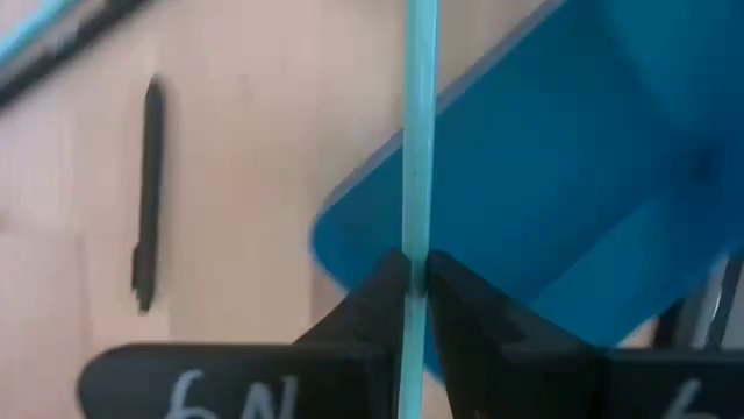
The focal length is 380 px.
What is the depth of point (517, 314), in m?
0.07
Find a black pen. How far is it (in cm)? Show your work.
Pixel: (145, 250)
Edges: (142, 312), (155, 78)
Apparent size = sqrt((155 - 142)^2 + (312 - 78)^2) = 234 px
True size: about 15.0 cm
Depth = focal length * true size / apparent size = 380 * 15.0 / 234 = 24.4 cm
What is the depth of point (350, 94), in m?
0.24
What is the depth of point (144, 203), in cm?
23.2
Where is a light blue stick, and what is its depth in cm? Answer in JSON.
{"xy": [31, 27], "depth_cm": 20.3}
